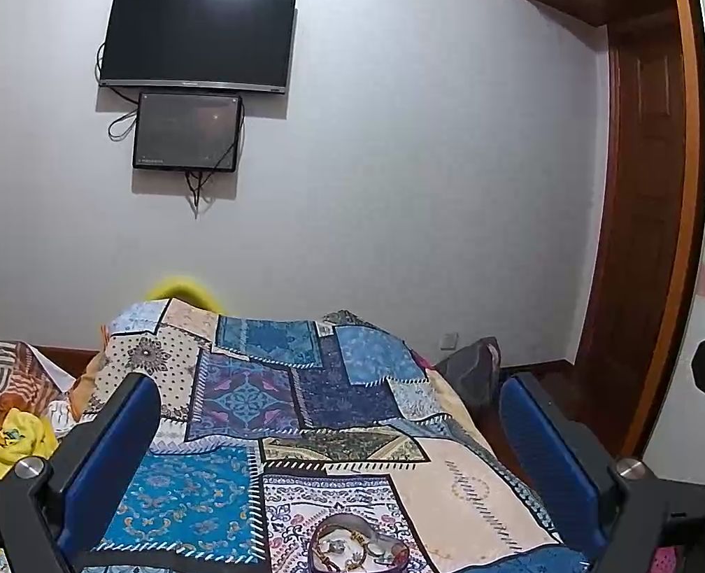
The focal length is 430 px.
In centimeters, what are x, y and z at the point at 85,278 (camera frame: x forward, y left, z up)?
(148.4, 106.3, 1.9)

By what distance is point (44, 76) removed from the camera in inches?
48.32

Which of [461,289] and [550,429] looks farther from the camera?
[461,289]

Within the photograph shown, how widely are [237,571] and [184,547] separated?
0.06m

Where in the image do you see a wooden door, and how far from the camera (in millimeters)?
(645,227), 1740 millimeters

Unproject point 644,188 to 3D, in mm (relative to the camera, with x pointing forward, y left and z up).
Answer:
(1728, -1451, 452)

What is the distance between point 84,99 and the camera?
4.307ft

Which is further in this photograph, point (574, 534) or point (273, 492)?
point (273, 492)

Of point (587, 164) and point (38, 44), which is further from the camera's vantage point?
point (587, 164)

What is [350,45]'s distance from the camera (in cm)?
155.7

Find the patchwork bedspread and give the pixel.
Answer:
(204, 500)

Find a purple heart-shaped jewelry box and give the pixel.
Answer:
(356,556)

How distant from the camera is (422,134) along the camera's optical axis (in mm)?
1740

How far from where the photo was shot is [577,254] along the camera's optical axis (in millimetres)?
2161

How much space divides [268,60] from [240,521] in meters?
1.50

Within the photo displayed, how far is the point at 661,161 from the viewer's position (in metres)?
1.60

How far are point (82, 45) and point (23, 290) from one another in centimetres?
103.4

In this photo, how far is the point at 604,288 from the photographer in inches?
79.80

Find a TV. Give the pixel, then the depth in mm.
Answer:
(198, 36), 1318 mm

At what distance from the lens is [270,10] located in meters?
1.37

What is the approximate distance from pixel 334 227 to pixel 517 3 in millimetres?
1490
